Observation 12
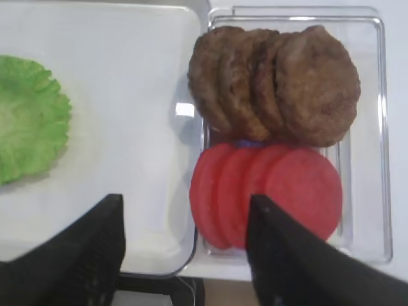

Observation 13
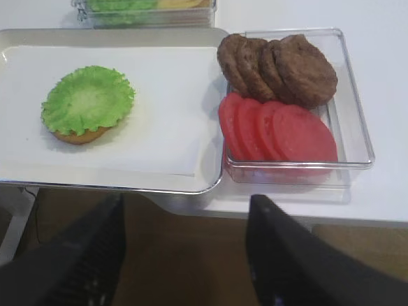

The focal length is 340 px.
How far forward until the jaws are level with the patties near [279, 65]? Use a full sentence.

The fingertips would come level with the patties near [279, 65] after a forward move of 26.9 centimetres.

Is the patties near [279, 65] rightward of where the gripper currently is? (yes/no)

yes

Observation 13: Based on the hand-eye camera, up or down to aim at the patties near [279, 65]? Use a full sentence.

In the camera picture, the jaws need to travel toward the patties near [279, 65] by going up.

